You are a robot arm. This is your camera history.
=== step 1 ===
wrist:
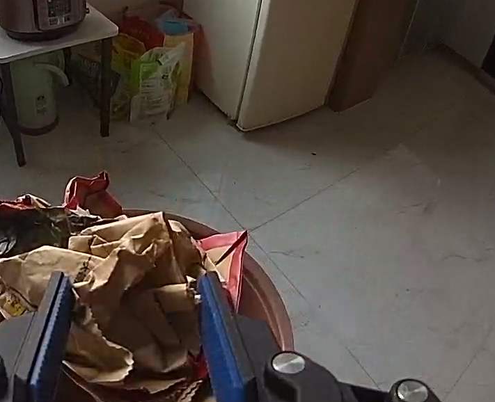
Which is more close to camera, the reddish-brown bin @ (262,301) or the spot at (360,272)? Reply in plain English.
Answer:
It's the reddish-brown bin @ (262,301).
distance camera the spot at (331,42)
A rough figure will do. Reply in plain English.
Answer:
Close to 155 cm.
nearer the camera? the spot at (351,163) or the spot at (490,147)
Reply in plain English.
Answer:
The spot at (351,163) is in front.
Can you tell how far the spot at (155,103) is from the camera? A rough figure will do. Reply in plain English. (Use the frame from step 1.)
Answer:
That's 150 cm.
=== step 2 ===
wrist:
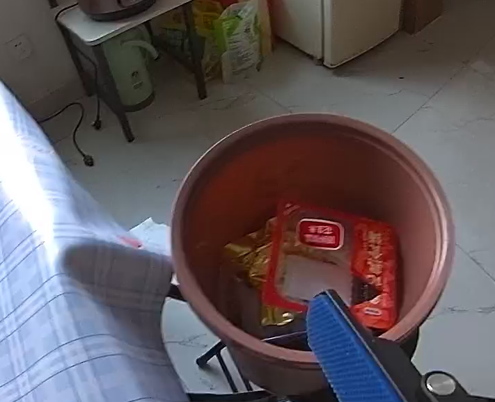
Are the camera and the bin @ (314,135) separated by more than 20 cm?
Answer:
yes
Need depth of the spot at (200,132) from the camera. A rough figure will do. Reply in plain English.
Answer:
144 cm from the camera.
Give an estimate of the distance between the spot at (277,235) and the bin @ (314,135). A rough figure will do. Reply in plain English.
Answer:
Looks like 11 cm.
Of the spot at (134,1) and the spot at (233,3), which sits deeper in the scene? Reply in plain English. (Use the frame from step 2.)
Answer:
My answer is the spot at (233,3).
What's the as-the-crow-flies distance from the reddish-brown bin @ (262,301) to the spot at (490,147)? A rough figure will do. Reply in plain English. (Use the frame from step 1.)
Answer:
Estimated: 213 cm.
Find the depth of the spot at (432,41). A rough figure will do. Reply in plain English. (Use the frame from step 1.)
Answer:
Maybe 263 cm.
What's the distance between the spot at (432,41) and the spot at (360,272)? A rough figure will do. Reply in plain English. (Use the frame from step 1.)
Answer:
Estimated: 206 cm.
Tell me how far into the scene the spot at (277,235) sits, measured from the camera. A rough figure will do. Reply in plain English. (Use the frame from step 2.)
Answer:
Looks like 43 cm.
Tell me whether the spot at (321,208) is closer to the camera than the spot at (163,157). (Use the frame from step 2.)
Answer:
yes
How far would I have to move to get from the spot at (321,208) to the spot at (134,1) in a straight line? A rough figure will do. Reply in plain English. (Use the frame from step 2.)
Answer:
Estimated: 95 cm.
